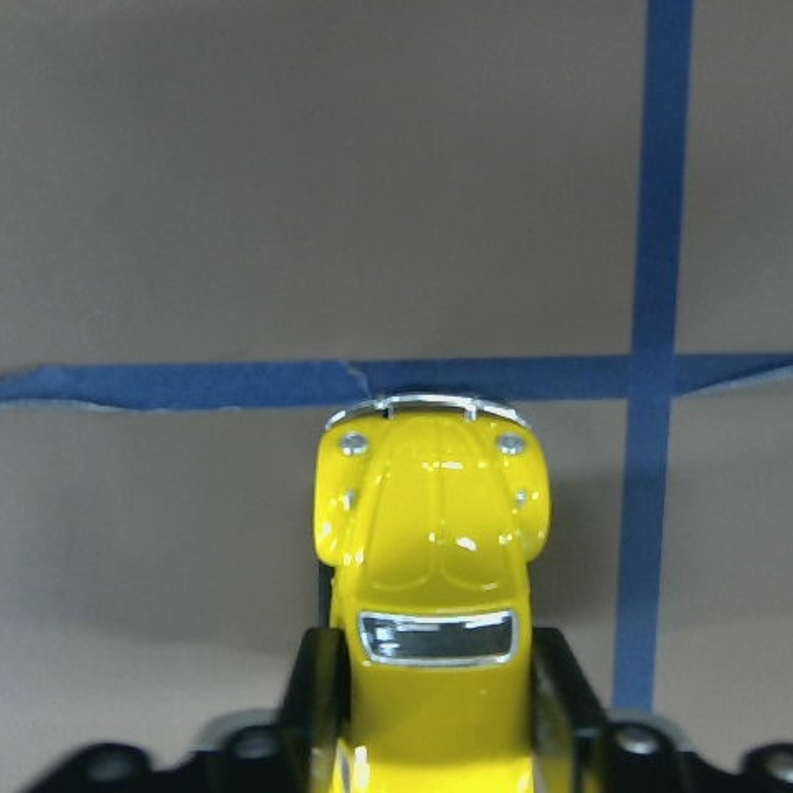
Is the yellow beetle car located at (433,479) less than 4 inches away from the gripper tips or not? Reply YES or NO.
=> YES.
